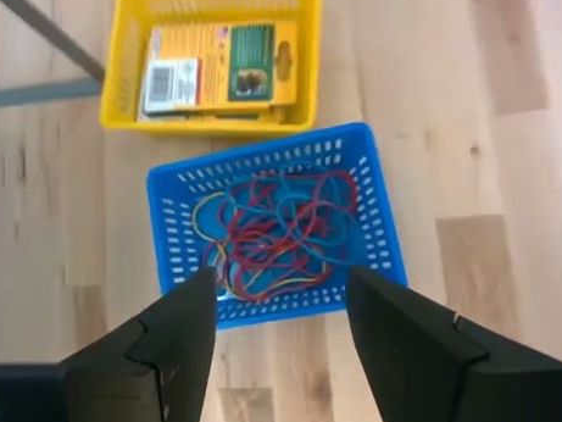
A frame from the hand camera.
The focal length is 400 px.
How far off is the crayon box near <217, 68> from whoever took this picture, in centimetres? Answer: ~29.6 centimetres
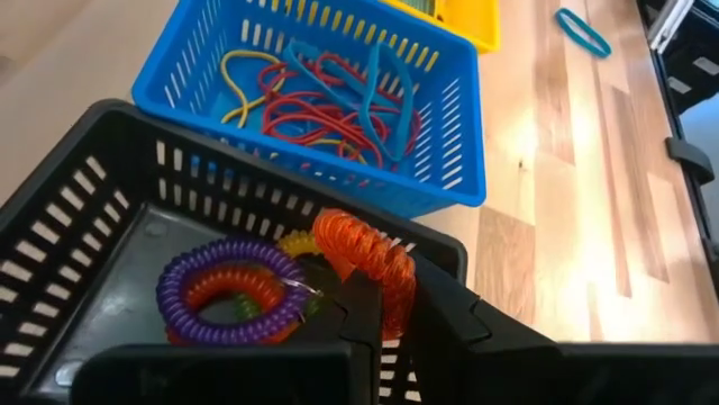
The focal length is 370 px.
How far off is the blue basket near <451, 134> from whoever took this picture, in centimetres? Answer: ~20.6 centimetres
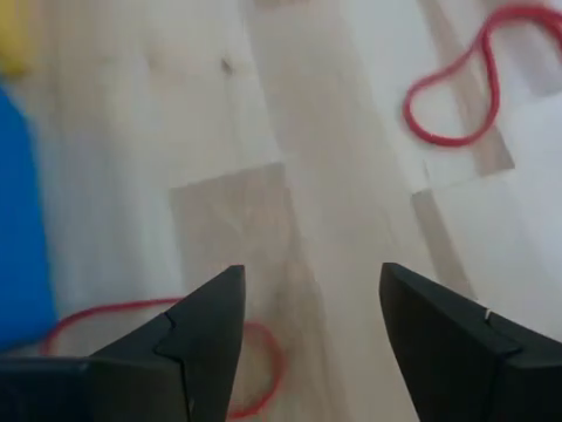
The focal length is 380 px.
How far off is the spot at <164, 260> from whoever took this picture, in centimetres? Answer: ~14.2 centimetres
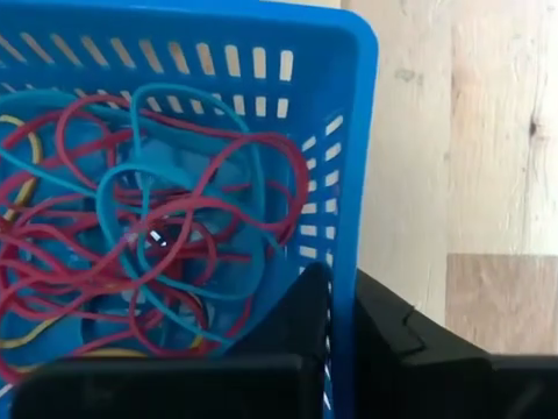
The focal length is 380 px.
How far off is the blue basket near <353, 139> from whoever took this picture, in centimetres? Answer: ~7.9 centimetres
